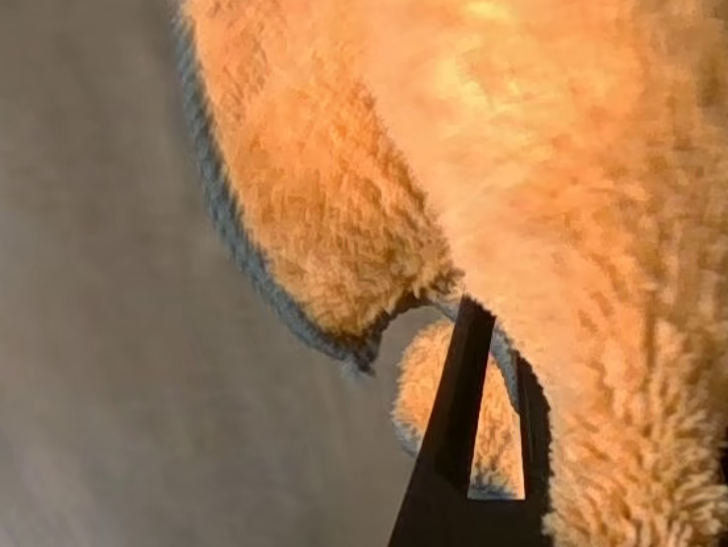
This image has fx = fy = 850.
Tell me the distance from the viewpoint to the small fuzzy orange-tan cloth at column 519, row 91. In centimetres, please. Maybe 7.6 centimetres.
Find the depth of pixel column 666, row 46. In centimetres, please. Looks like 7.1 centimetres.
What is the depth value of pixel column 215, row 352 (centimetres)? It's about 28.4 centimetres away.
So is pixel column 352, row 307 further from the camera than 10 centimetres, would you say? Yes.
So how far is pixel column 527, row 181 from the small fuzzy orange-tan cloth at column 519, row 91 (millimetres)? About 8 millimetres.
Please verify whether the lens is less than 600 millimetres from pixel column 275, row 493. Yes.
